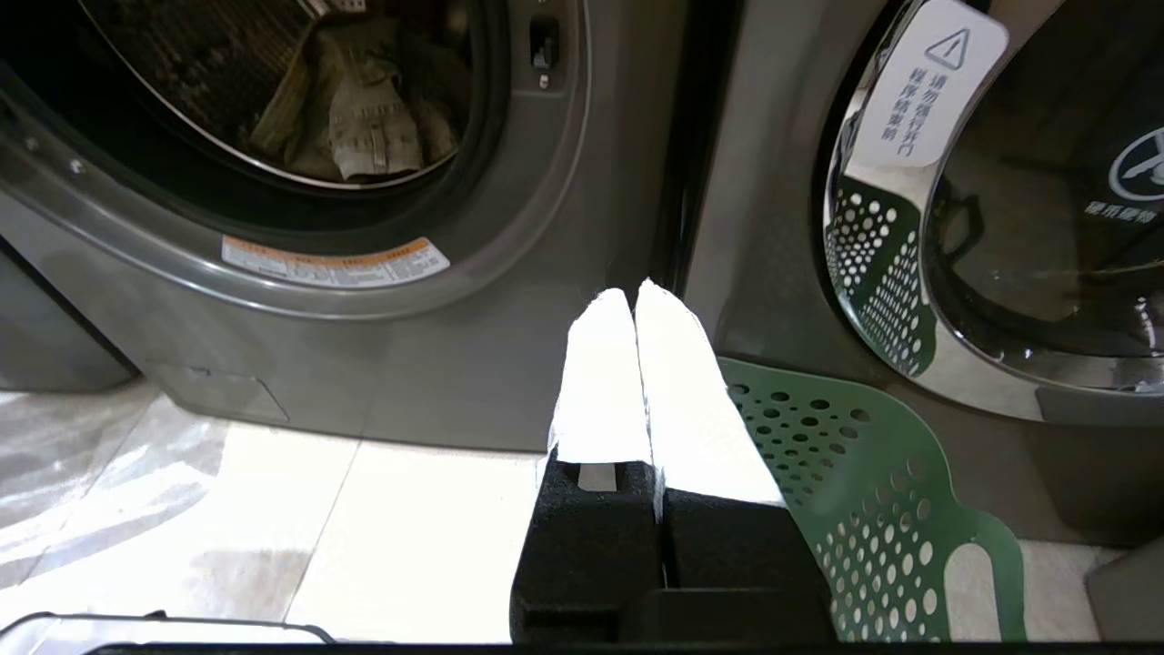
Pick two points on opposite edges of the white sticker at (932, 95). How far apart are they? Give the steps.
Physical span ≈ 5.5 cm
Edge pixels: (884, 66), (962, 113)
Apparent span = √((962 − 884)² + (113 − 66)²) = 91 px
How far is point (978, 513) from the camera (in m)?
0.448
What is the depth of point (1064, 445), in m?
0.579
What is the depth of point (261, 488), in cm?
79.1
